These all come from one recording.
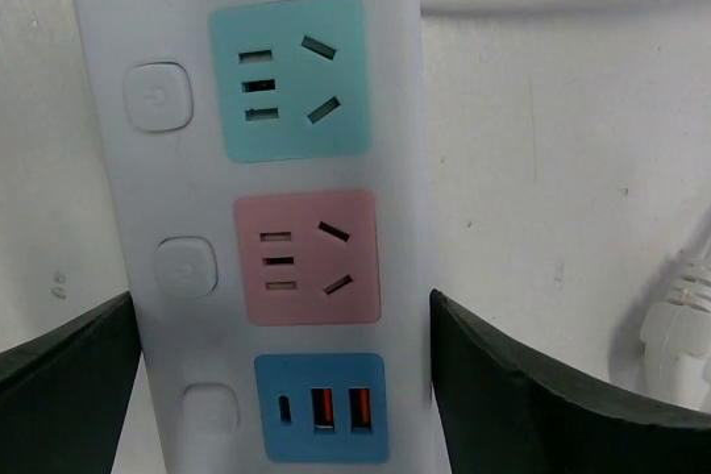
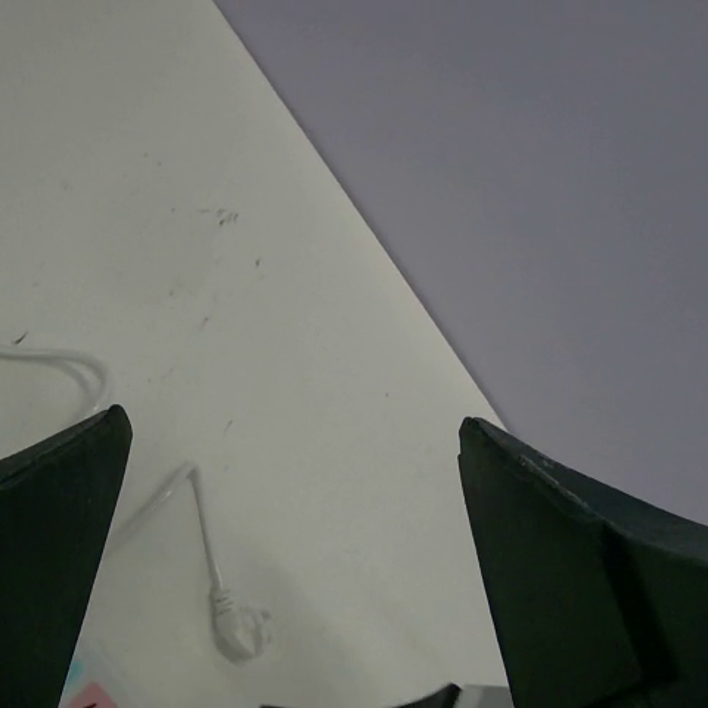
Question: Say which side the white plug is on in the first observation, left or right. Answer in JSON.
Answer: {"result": "right"}

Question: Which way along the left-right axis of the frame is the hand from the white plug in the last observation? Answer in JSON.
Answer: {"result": "right"}

